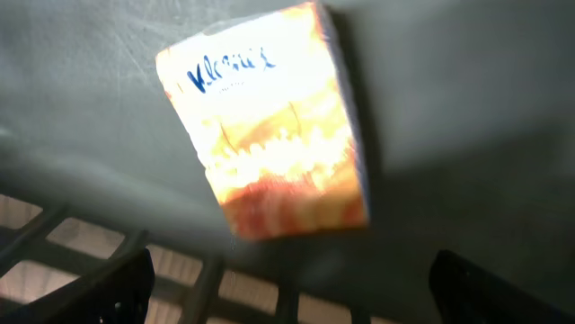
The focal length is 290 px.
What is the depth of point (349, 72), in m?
0.103
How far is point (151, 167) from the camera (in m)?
0.123
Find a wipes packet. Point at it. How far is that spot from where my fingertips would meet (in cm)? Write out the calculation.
Where the fingertips would meet: at (286, 266), depth ~ 9.5 cm
Wipes packet: at (250, 76), depth ~ 8.9 cm
Ahead = object depth - fingertip depth = 8.9 - 9.5 = -0.6 cm
Right of the fingertips ~ -1.1 cm
Down from the fingertips ~ -6.0 cm
Straight-line distance = sqrt(ahead**2 + right**2 + down**2) = sqrt((-0.6)**2 + (-1.1)**2 + (-6.0)**2) = 6.1 cm
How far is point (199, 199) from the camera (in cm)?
12.6
